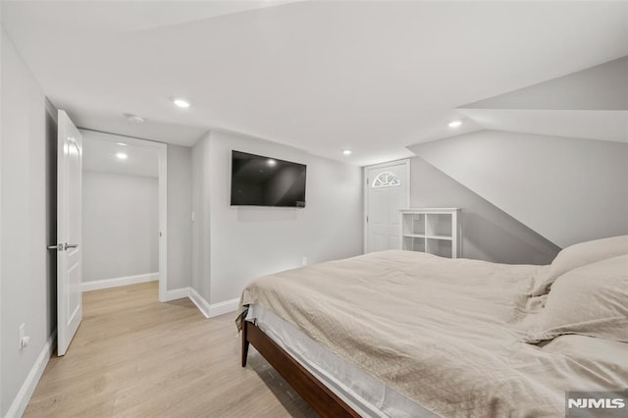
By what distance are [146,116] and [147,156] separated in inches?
57.3

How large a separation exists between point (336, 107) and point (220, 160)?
1.58 m

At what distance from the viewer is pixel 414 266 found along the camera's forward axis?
7.34 feet

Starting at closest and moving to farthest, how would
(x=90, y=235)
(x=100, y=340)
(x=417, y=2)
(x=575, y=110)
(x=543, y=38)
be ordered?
(x=417, y=2) → (x=543, y=38) → (x=575, y=110) → (x=100, y=340) → (x=90, y=235)

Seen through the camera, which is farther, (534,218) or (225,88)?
(534,218)

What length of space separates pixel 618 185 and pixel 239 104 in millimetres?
3240

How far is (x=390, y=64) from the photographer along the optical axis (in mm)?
1533

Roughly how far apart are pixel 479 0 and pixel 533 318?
1.55m

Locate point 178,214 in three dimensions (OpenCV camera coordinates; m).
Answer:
(-2.00, 0.08, 3.46)

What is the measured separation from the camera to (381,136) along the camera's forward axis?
3.03 m

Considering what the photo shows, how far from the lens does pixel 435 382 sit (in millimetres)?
838

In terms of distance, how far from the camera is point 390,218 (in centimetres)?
428

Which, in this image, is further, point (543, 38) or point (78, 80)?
point (78, 80)

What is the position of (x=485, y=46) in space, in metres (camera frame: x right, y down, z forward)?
(0.99, -0.94, 1.36)

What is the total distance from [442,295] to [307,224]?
2.58 m

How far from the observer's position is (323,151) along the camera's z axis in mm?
3760

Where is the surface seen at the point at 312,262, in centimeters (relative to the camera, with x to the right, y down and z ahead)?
(-2, 91, 398)

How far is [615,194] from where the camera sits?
1925 millimetres

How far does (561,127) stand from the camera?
6.49ft

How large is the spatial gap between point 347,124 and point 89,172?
4298mm

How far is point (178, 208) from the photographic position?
11.4 ft

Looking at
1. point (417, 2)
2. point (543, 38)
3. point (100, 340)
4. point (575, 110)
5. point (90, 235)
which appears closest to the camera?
point (417, 2)

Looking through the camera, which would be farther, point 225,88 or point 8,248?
point 225,88
